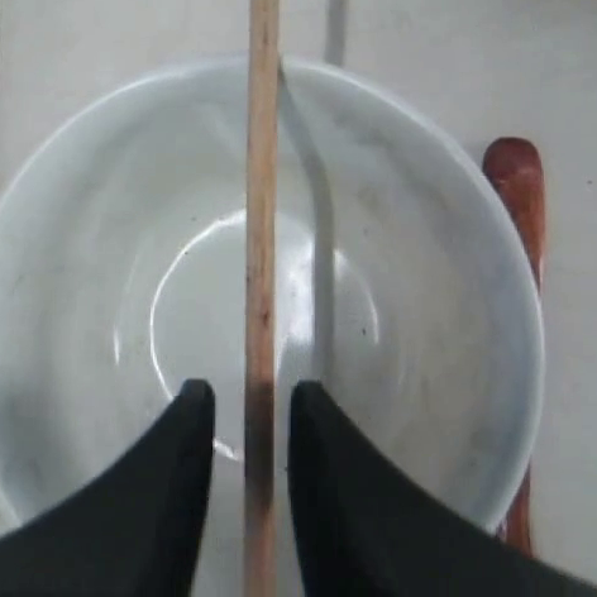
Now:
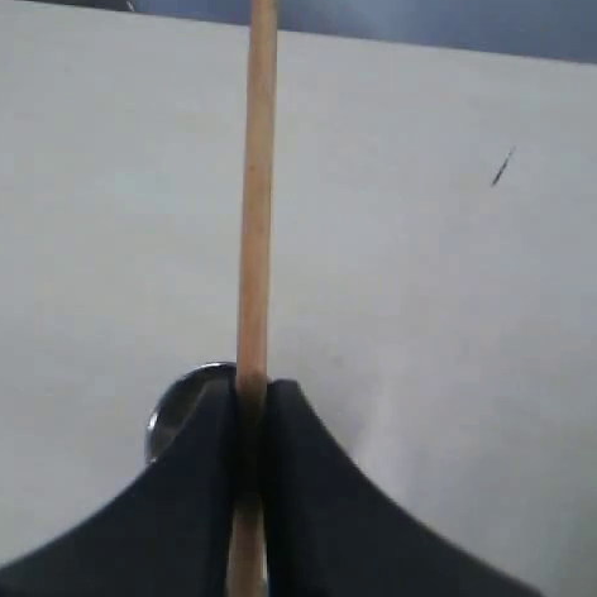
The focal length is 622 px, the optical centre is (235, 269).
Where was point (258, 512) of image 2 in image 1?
on the gripper
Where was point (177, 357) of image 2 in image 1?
out of view
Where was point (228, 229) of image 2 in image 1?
out of view
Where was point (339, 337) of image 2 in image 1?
out of view
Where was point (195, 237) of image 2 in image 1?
out of view
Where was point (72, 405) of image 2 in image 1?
out of view
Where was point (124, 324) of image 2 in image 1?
out of view
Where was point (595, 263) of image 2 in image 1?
out of view
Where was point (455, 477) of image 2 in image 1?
out of view
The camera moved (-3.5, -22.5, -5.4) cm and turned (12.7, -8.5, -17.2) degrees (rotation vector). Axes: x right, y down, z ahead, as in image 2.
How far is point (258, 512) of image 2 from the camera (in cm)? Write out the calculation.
In image 1: it moves with the camera, so can't triangulate
Depth by eye ≈ 10.9 cm
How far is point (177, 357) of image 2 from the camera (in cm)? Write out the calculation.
In image 1: out of view, so can't triangulate
Depth by eye ≈ 35.6 cm
